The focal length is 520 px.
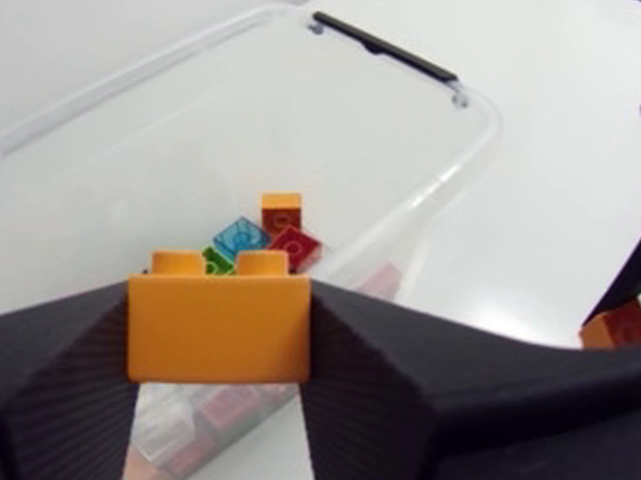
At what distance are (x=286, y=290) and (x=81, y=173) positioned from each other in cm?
24.3

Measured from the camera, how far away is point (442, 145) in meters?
0.288

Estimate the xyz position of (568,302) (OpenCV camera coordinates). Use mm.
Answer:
(201, 56, 387)

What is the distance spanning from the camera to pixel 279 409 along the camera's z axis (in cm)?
33.6

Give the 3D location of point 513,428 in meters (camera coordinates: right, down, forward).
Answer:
(0.018, 0.018, 0.044)

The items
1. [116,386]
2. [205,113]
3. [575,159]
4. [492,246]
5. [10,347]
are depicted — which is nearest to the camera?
[10,347]

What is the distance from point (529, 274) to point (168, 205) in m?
0.288

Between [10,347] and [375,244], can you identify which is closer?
[10,347]

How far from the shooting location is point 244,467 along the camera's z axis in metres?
0.310

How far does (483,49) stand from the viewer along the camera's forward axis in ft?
2.026

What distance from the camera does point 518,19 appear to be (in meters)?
0.675

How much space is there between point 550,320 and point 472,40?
1.338 ft

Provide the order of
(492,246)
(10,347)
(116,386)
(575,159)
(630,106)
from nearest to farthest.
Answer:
(10,347) → (116,386) → (492,246) → (575,159) → (630,106)

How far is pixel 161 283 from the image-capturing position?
0.086 metres

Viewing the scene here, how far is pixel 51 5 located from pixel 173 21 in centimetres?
16.4

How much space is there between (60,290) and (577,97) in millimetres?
574

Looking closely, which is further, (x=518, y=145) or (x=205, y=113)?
(x=518, y=145)

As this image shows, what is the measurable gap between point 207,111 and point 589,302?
13.06 inches

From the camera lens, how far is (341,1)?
702 millimetres

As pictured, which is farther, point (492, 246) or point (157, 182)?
point (492, 246)

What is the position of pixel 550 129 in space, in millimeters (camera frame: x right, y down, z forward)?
(253, -107, 518)

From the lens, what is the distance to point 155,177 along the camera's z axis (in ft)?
1.068

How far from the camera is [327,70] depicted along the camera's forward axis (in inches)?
12.82
